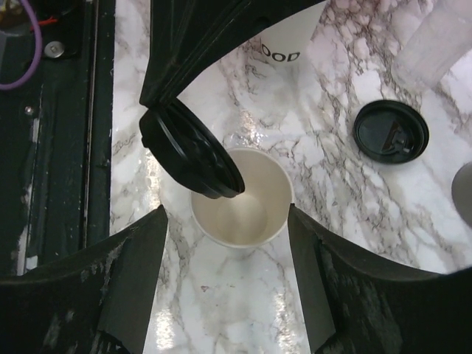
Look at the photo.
Prompt: Please say distance from gripper finger tip until the cup at (246, 220).
Response: 204 mm.

Prompt: How far does the lid at (391, 133) lie from the point of view of this shot?
Response: 378 mm.

Prompt: Is the lid at (391, 133) left or right of the gripper, and by how much?
Response: Right: 209 mm.

